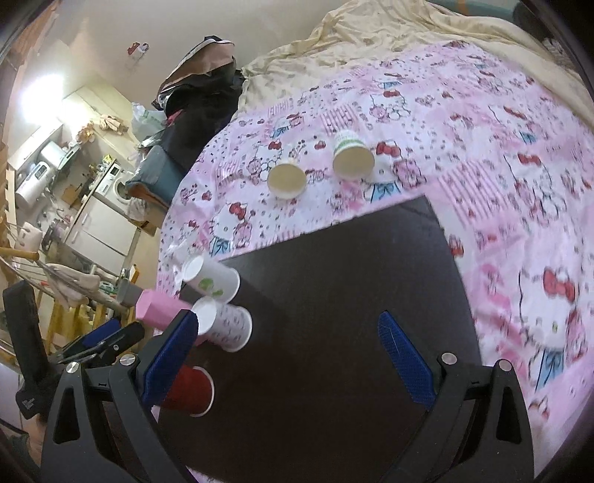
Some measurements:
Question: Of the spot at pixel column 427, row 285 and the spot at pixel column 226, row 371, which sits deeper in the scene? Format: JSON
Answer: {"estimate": "spot at pixel column 226, row 371"}

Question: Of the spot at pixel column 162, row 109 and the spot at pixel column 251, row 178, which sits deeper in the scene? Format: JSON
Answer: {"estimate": "spot at pixel column 162, row 109"}

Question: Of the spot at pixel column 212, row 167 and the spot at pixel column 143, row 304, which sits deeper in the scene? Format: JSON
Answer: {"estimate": "spot at pixel column 212, row 167"}

